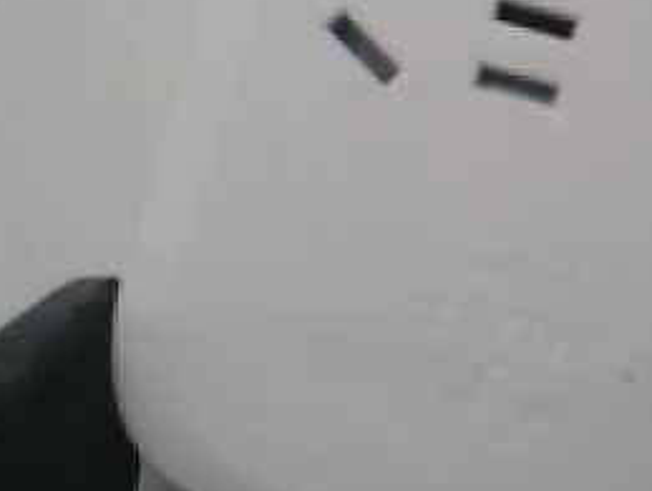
[request] the depth at pixel (431, 245)?
[reply] 10.9 centimeters
[request] Please report the distance between the lens and pixel (69, 185).
[reply] 14.4 centimeters
[request] How far back from the lens is the strip near (557, 295)?
[reply] 10.8 centimeters
[request] How far is pixel (66, 383) from me, looking through this camera?
[reply] 11.0 centimeters
[request] Pixel (104, 260) vs pixel (537, 366): is the first one nearer the camera? Return a boolean.
[reply] false
[request] How long would a straight line from the strip near (557, 295) to pixel (69, 185) be?
[reply] 6.1 centimeters
